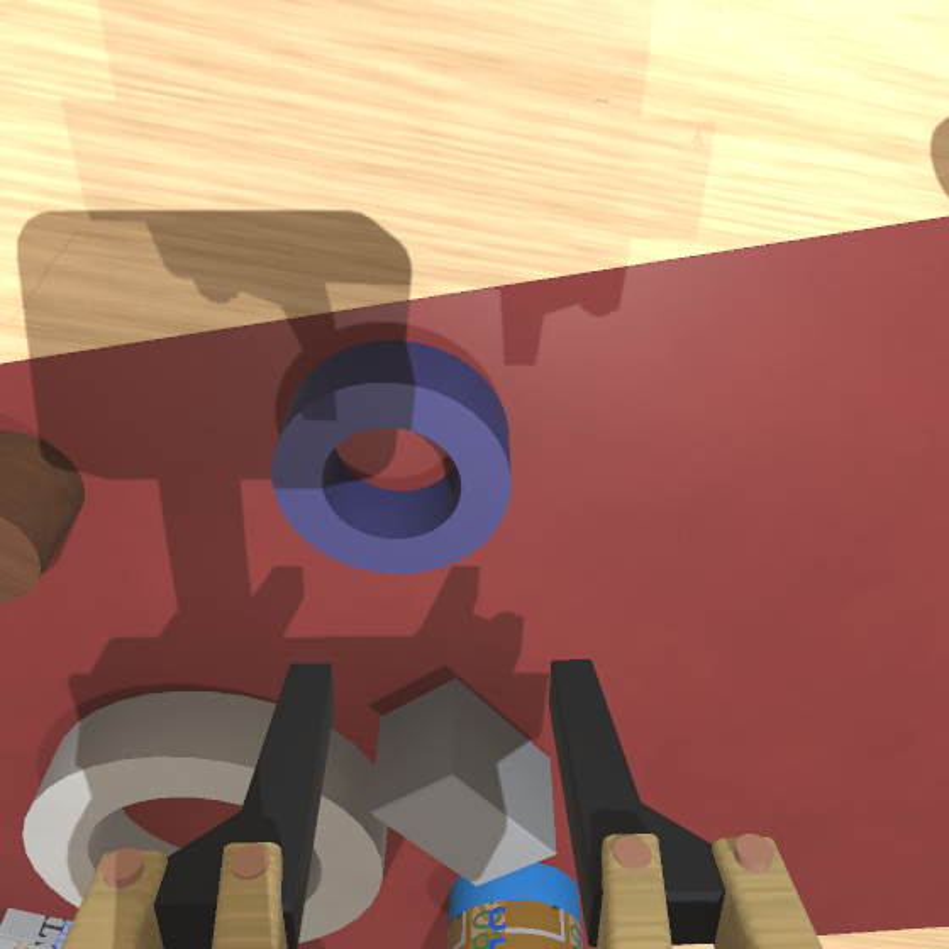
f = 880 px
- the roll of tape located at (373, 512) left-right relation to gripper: left
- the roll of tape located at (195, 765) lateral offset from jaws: left: 73 mm
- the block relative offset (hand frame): right: 5 mm, down: 90 mm, forward: 63 mm
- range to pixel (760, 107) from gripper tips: 124 mm
